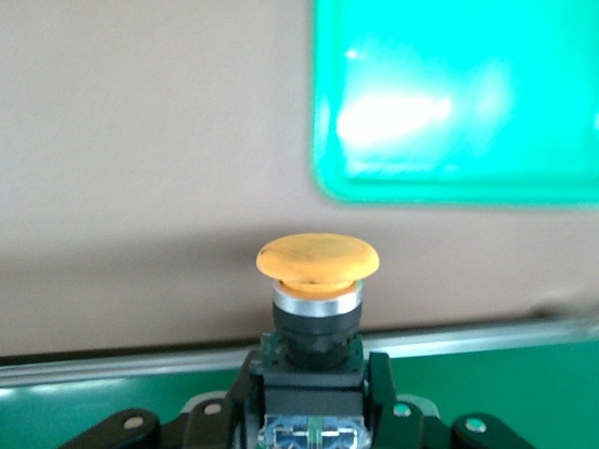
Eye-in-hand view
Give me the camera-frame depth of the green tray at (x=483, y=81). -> 32.1 cm
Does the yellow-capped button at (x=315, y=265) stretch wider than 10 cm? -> no
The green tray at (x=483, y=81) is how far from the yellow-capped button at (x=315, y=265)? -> 25.0 cm
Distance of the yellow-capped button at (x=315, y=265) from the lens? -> 13.4 cm
